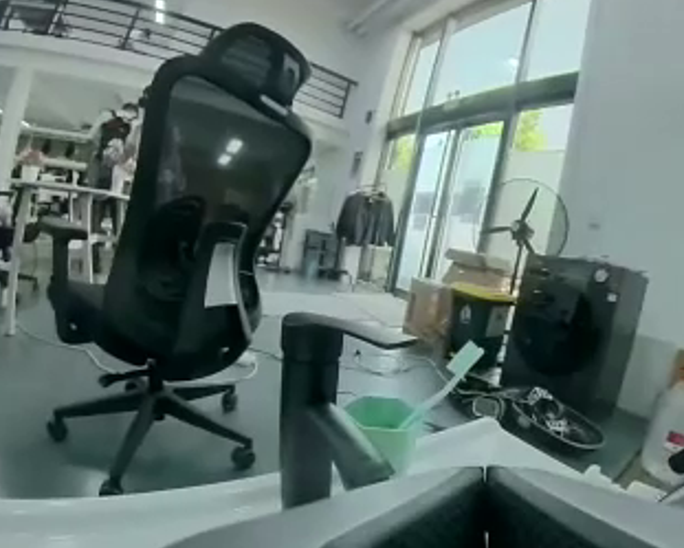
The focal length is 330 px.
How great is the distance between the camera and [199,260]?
0.893m

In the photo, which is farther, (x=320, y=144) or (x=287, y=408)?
(x=320, y=144)

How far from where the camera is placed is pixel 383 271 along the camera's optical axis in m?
5.377

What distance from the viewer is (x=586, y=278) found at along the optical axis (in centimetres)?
138.1

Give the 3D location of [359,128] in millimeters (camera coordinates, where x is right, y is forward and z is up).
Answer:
(197, 5947, 2579)

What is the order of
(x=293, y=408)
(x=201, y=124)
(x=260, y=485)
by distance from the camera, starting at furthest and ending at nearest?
(x=201, y=124) > (x=260, y=485) > (x=293, y=408)

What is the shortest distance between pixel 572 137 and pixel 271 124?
2.578 m

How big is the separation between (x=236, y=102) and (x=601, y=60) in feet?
9.991

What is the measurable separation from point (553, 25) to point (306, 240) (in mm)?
5066

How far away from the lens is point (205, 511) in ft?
0.884

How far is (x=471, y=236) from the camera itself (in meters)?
3.695

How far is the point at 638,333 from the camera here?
63.39 inches

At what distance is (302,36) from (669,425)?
7277 mm

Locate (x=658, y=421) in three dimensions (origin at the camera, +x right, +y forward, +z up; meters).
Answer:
(1.460, 1.003, -0.729)

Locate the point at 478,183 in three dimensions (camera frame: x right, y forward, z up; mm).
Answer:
(1548, 3708, 1121)

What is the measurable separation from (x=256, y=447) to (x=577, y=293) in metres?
1.631

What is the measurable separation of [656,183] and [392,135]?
450.1cm

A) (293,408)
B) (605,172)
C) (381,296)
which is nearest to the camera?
(293,408)

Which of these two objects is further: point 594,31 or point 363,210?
point 363,210

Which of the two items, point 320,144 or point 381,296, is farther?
point 320,144

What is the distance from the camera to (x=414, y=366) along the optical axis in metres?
2.155

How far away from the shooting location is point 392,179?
539.5 cm

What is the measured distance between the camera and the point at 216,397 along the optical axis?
1.467 meters
